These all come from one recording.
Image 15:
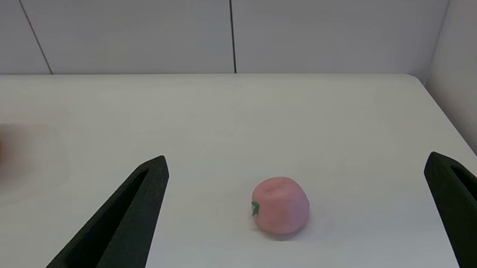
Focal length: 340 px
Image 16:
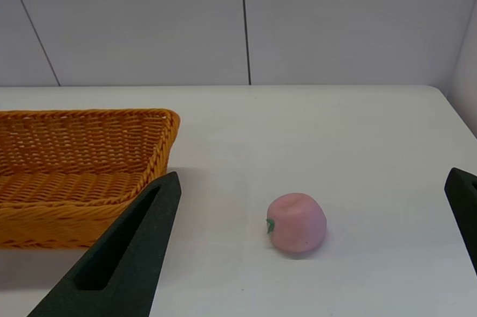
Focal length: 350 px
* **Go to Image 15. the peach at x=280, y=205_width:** 5.7 cm
